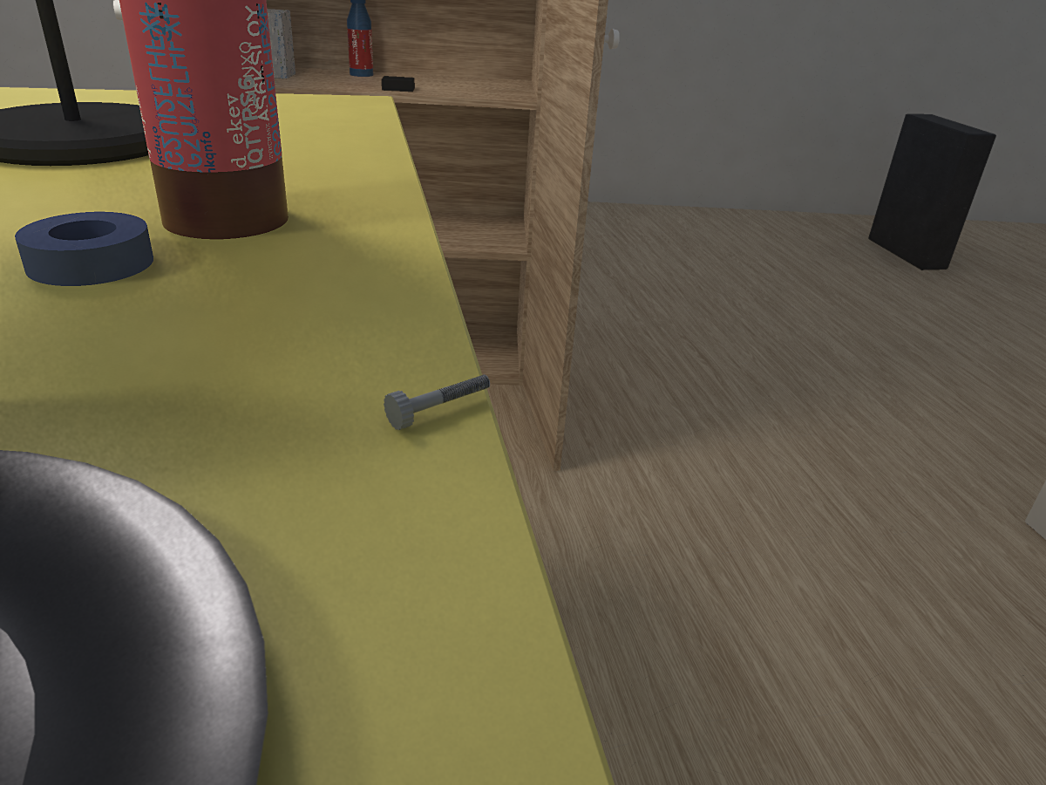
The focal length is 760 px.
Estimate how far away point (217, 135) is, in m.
0.426
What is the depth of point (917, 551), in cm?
135.2
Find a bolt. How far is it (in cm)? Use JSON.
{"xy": [405, 406], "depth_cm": 28.4}
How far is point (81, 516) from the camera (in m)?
0.222
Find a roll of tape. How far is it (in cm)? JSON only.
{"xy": [87, 255], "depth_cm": 38.1}
